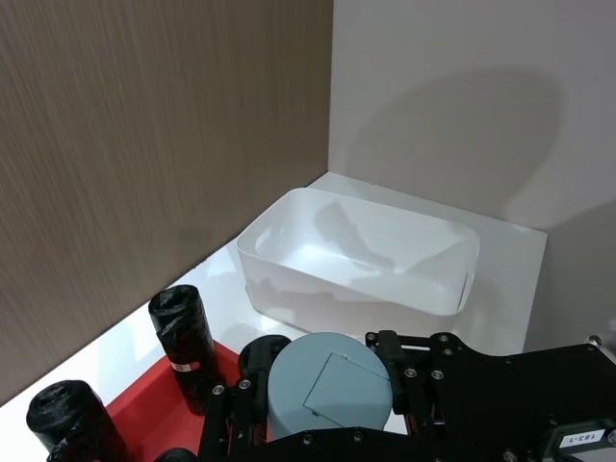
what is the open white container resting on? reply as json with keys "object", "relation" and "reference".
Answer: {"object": "open white container", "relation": "on", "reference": "white surface"}
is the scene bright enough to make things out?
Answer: yes, it's well lit
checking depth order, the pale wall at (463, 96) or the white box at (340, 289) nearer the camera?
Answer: white box
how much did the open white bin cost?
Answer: i can't tell its price from a photo.
